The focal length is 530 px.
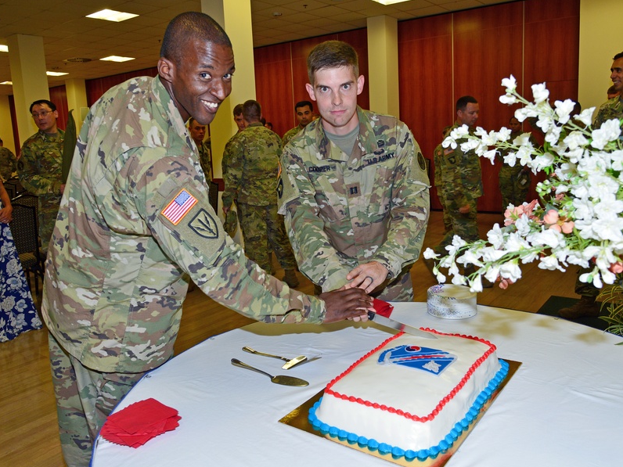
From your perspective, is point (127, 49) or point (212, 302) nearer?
point (212, 302)

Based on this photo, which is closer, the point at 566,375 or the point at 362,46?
the point at 566,375

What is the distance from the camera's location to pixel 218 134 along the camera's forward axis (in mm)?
6388

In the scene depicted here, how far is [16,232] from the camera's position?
4352 millimetres

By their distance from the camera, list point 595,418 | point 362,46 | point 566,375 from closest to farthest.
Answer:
point 595,418, point 566,375, point 362,46

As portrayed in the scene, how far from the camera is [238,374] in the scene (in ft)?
4.47

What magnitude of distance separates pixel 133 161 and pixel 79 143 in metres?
0.31

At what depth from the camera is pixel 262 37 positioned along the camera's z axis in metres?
9.81

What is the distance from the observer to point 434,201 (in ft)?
29.9

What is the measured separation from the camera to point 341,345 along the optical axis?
5.02 ft

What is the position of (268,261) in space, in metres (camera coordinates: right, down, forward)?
(-0.44, 0.29, 5.40)

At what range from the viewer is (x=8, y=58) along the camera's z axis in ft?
35.6

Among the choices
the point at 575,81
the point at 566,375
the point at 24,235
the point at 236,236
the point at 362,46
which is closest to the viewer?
the point at 566,375

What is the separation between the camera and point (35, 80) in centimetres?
869

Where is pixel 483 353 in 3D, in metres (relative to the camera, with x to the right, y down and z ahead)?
(0.40, 0.28, 1.23)

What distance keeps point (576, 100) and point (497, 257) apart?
7387mm

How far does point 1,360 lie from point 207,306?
1557 mm

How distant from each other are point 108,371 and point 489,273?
1047 millimetres

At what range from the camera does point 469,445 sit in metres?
1.00

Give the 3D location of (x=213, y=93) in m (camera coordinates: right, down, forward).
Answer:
(-0.25, -0.35, 1.34)

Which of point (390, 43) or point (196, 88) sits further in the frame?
point (390, 43)

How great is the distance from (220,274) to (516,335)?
881mm

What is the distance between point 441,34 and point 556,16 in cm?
175
